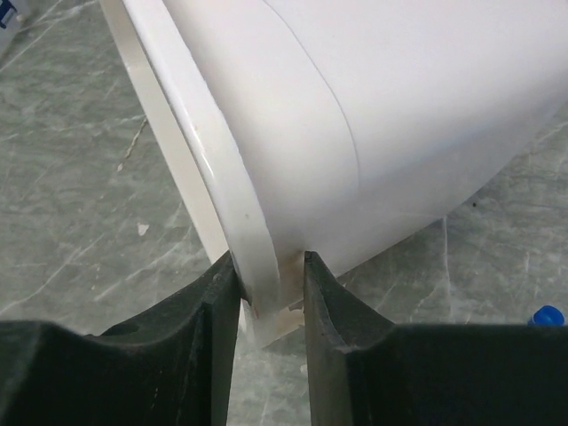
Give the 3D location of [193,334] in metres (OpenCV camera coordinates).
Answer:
(-0.017, 0.023, 0.075)

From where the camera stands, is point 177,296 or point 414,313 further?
point 414,313

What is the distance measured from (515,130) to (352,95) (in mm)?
91

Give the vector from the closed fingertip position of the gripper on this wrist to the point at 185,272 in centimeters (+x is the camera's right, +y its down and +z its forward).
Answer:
(-7.7, 3.1, 17.0)

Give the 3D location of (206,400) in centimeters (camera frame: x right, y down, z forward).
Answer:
(-1.6, 3.9, 8.1)

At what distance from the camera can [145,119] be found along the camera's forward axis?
1.244ft

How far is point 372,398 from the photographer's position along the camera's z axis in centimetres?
4.2

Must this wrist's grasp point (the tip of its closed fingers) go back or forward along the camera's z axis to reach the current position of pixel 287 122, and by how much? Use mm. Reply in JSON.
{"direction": "back", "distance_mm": 26}

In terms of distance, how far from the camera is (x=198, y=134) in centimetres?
10.4

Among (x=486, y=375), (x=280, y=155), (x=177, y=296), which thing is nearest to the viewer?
(x=486, y=375)

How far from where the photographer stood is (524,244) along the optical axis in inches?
12.36

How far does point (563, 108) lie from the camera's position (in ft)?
1.18

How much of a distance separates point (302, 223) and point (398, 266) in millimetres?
205

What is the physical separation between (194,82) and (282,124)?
30mm

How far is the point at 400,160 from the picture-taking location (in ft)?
0.46

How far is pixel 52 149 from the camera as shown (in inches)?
14.64

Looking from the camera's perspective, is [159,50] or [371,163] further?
[371,163]

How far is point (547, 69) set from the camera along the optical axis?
158 millimetres

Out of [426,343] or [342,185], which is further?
[342,185]

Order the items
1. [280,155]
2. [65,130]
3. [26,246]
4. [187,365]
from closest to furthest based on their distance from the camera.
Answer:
1. [187,365]
2. [280,155]
3. [26,246]
4. [65,130]

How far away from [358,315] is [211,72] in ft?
0.29

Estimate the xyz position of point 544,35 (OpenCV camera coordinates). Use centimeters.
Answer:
(10.8, -7.4, 15.6)

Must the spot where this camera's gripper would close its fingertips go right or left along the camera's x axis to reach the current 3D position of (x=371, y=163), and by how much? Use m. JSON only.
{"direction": "right", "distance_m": 0.035}

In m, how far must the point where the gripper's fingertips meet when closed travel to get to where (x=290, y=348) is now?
0.17

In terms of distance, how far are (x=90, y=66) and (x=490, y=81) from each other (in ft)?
1.32

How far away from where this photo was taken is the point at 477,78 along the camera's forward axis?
5.69 inches

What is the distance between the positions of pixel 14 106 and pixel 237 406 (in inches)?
14.49
